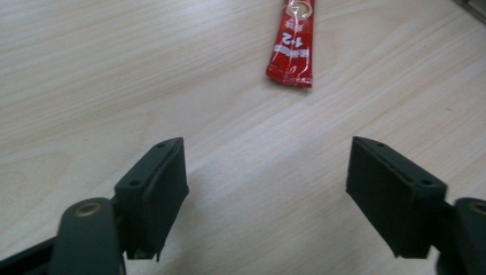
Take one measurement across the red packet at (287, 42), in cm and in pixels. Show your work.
Real span ≈ 2.1 cm
Endpoints: (275, 42), (310, 43)
Apparent span = √((310 - 275)² + (43 - 42)²) = 35 px
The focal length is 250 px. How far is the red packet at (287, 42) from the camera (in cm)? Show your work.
Distance = focal length × real span / apparent span = 250 × 2.1 / 35 = 15.0 cm
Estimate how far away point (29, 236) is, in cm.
10.6
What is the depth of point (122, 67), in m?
0.14
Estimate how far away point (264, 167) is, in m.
0.12
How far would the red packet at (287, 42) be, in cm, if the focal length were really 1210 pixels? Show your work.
Distance = focal length × real span / apparent span = 1210 × 2.1 / 35 = 72.6 cm
